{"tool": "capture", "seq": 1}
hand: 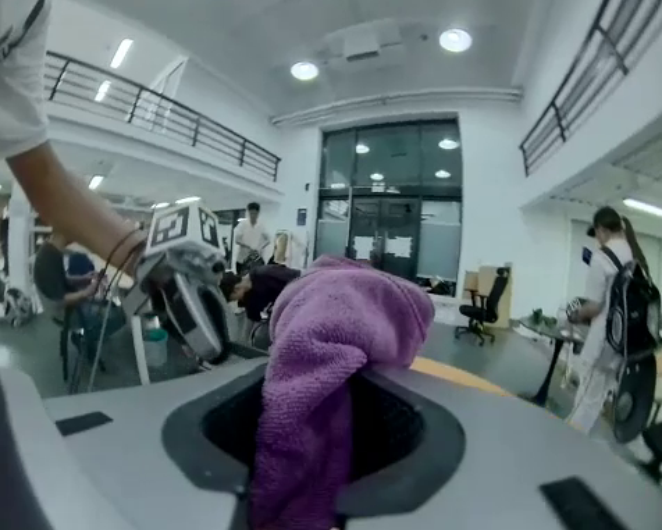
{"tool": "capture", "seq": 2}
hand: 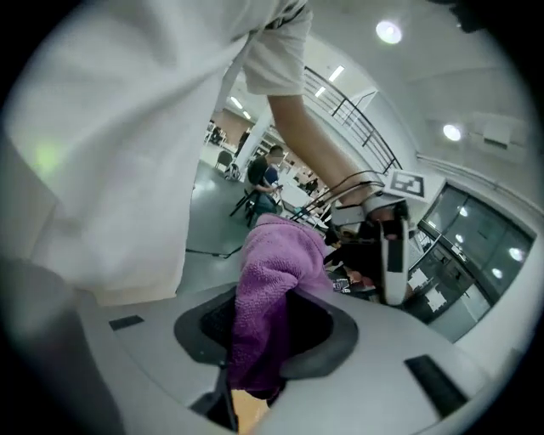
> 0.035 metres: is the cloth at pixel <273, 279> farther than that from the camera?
Yes
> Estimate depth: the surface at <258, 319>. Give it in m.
0.07 metres
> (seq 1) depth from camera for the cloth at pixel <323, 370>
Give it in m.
0.08 metres
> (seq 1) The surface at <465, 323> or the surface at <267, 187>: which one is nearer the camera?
The surface at <465, 323>
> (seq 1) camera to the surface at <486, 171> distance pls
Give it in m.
3.38 metres
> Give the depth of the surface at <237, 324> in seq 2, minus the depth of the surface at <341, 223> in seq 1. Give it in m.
-4.87 metres
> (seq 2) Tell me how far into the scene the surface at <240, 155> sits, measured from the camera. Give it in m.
3.09 metres
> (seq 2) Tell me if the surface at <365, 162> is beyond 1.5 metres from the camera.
Yes
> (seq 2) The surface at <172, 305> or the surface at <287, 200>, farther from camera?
The surface at <287, 200>
